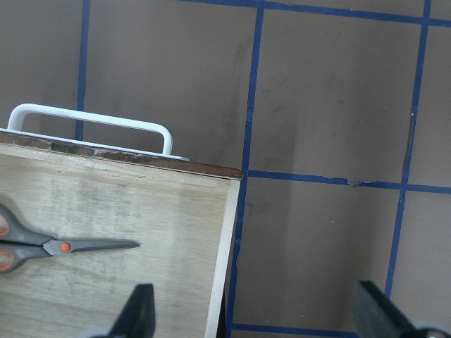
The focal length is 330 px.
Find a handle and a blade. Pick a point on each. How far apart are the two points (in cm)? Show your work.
Handle: at (24, 109), depth ~ 32.9 cm
Blade: at (55, 246), depth ~ 34.3 cm
Offset in the image plane ~ 14.5 cm
Depth offset = 34.3 - 32.9 = 1.4 cm
Straight-line distance = sqrt(offset in the image plane**2 + depth offset**2) = sqrt(14.5**2 + 1.4**2) = 14.6 cm
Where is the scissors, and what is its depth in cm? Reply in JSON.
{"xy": [22, 244], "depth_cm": 34.1}
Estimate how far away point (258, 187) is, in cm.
48.5
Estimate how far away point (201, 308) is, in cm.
35.9
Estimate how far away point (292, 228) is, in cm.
49.1
